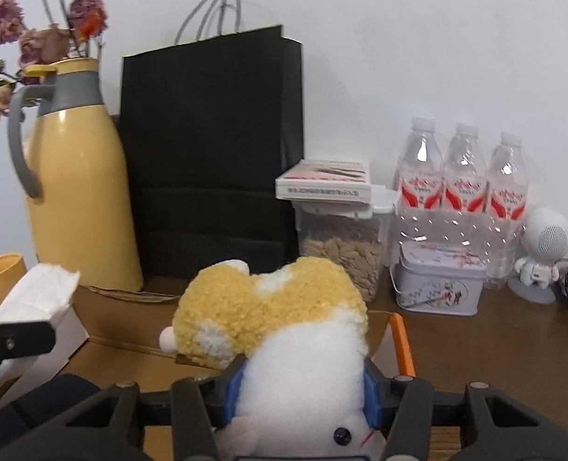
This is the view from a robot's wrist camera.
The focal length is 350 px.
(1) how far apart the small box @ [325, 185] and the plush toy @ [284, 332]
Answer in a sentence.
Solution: The distance is about 9.6 inches.
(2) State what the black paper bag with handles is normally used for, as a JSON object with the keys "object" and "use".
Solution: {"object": "black paper bag", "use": "carrying shopping or gifts"}
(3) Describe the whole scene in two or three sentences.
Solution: A gripper with blue pads holds a yellow and white plush toy over an open cardboard box on a brown table. Behind it stand a yellow jug with flowers, a black paper bag, a clear container of brown pieces with a small box on top, three clear bottles with red and white labels, and a small decorated tin. A white figure with a round head is at the right, against a plain pale wall.
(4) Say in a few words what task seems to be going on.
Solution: Moving a plush toy into or out of a box.
